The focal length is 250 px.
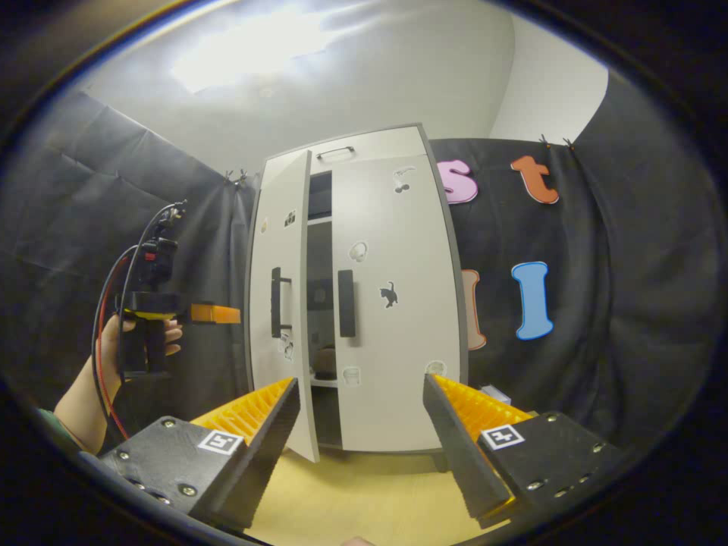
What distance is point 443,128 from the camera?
1.665m

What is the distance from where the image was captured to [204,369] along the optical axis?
28.42 inches

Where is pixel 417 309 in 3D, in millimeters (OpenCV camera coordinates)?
(94, 71, 413)

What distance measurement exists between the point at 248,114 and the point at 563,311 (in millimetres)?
2065

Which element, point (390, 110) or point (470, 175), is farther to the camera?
point (390, 110)

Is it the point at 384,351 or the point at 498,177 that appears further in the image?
the point at 498,177

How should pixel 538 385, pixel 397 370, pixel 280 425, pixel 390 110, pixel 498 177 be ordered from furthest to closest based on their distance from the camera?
pixel 390 110, pixel 498 177, pixel 538 385, pixel 397 370, pixel 280 425

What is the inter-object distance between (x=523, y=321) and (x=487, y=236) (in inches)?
12.75

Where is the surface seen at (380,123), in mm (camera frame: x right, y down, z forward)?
(136, -1335, 1570)

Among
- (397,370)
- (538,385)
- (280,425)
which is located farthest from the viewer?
(538,385)

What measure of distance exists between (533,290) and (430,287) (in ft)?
1.508

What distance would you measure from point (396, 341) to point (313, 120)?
1.783 metres

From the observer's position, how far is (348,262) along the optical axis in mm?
466

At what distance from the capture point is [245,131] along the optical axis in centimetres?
132.1

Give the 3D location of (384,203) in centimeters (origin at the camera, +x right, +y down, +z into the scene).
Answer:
(4.3, -16.1, 47.8)

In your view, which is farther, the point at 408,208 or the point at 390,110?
the point at 390,110

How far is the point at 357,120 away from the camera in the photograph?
1.520 meters

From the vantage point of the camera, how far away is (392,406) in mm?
375

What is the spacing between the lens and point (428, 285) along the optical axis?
1.374 ft

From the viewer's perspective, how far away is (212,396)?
706 mm

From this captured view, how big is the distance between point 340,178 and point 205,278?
720mm

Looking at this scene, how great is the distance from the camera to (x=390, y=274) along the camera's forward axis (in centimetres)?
44.0

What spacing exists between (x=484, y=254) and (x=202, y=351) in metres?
1.080
